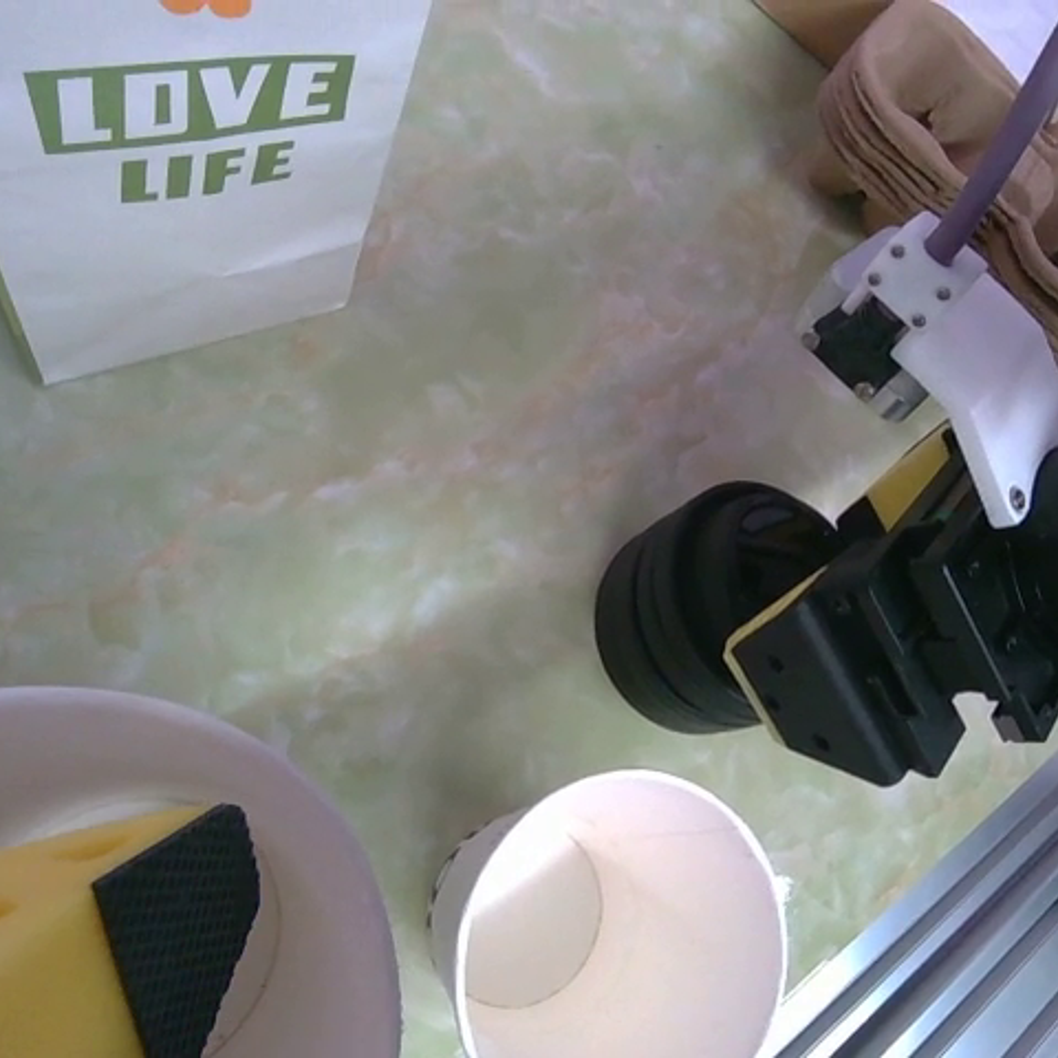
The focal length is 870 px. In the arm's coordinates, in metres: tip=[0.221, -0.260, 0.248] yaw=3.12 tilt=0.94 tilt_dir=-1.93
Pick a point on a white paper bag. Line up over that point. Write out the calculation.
White paper bag: at (168, 159)
Going straight down, the gripper lands at: (383, 830)
Gap right in the image ≈ -0.089 m
Gap up in the image ≈ 0.160 m
Image right, in the arm's axes = (cos(yaw), sin(yaw)) = (cos(3.12), sin(3.12)) = (-1.000, 0.022)
Image up, in the arm's axes = (-sin(yaw), cos(yaw)) = (-0.022, -1.000)
Move = gap right × image right + gap up × image up = -0.089 × (-1.000, 0.022) + 0.160 × (-0.022, -1.000) = (0.085, -0.162) m
Goal = tip + move = (0.221, -0.260) + (0.085, -0.162) = (0.306, -0.422) m
Distance to move = √(0.085² + (-0.162)²) = 0.183 m
Lined up to begin with (within 0.02 m)? 0.183 ≥ 0.02, so no
